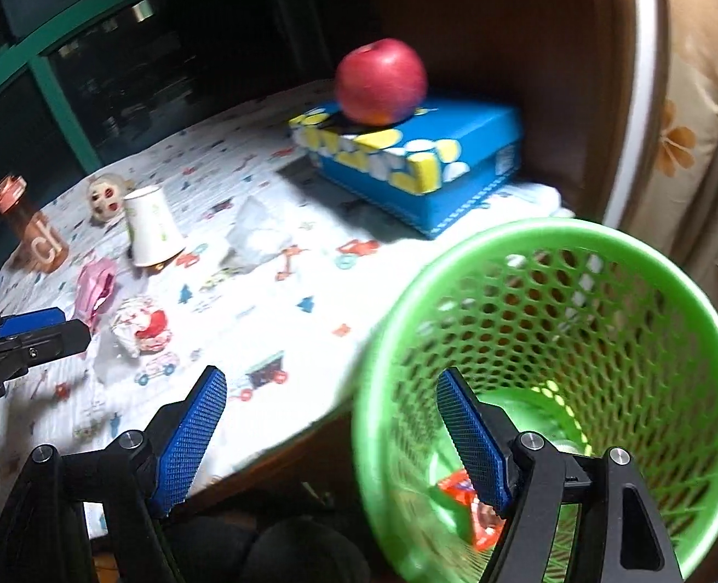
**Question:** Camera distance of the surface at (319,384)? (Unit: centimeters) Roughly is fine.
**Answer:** Roughly 23 cm

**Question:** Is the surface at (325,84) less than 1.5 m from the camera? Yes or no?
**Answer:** Yes

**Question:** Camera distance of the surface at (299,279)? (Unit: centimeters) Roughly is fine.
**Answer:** Roughly 31 cm

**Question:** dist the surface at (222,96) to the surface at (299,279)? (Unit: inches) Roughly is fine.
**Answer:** Roughly 26 in

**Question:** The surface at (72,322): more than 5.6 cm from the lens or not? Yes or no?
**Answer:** Yes

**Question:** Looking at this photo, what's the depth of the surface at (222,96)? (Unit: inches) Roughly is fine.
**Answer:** Roughly 27 in

